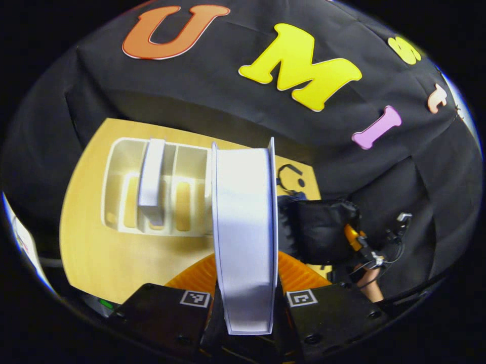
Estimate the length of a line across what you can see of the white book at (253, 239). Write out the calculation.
Real size: about 4.2 cm
Opposite edges: (213, 240), (277, 239)
Apparent size = sqrt((277 - 213)^2 + (240 - 239)^2) = 64 px
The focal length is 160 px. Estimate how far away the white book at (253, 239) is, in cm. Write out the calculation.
Depth = focal length * real size / apparent size = 160 * 4.2 / 64 = 10.5 cm
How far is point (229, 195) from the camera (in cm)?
10.4
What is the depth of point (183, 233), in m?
0.427
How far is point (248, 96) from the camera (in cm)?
44.2
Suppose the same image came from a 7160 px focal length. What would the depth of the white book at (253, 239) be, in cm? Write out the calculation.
Depth = focal length * real size / apparent size = 7160 * 4.2 / 64 = 469.9 cm
